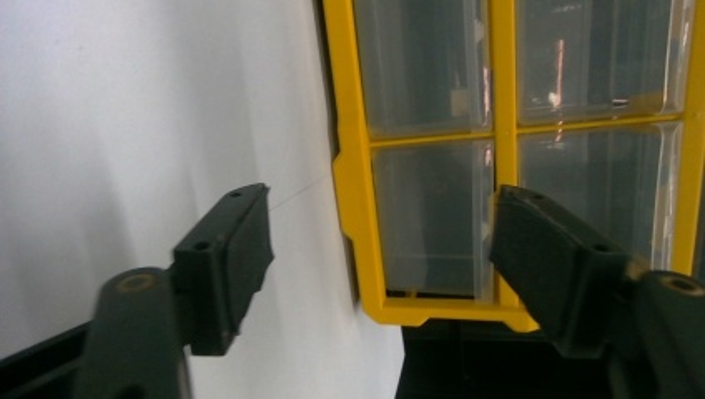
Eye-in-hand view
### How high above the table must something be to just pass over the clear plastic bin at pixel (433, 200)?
10.1 cm.

